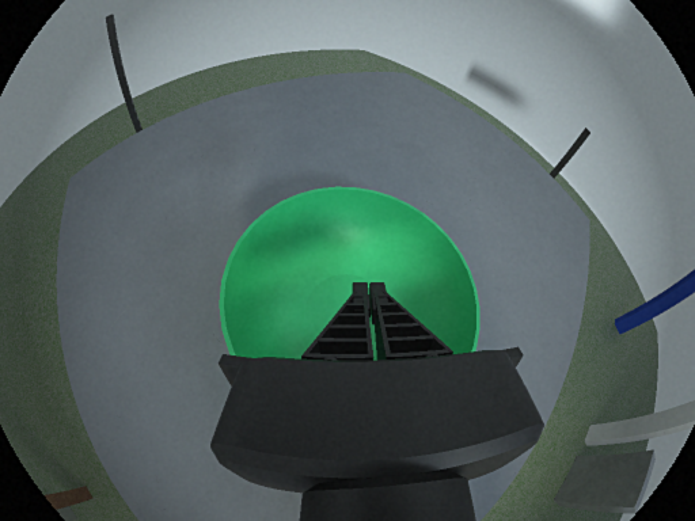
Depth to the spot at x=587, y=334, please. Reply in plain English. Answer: That's 1.211 m.
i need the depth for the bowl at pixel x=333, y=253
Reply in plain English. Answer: The bowl at pixel x=333, y=253 sits about 0.213 m away.
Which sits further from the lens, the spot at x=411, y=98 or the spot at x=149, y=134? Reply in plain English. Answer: My answer is the spot at x=411, y=98.
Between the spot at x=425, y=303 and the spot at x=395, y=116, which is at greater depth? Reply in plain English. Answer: The spot at x=395, y=116 is further away.
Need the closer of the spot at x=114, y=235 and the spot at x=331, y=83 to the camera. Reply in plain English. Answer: The spot at x=114, y=235, it seems.
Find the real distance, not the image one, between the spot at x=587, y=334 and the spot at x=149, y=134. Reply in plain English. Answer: I get 2.686 m.
